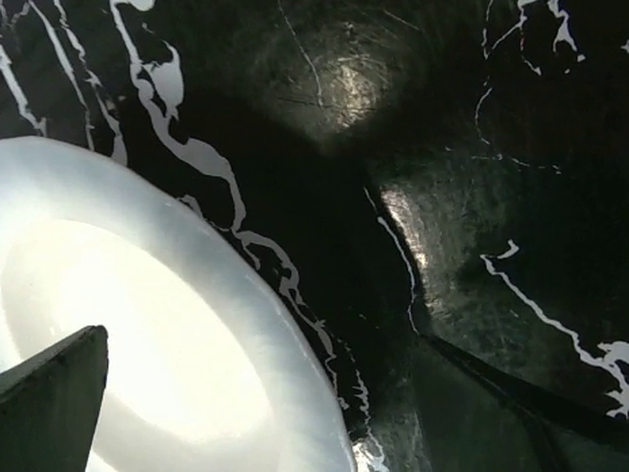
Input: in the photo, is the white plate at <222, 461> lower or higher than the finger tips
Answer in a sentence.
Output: In the photo, the white plate at <222, 461> appears lower than the finger tips.
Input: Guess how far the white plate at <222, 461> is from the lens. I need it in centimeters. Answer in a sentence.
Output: Seen from the camera, the white plate at <222, 461> lies at a depth of 23.1 cm.
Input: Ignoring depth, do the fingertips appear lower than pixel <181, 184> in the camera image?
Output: Yes.
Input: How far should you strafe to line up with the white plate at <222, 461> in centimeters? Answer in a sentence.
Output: The lateral move that lines the hand up with the white plate at <222, 461> is 1.4 cm left.
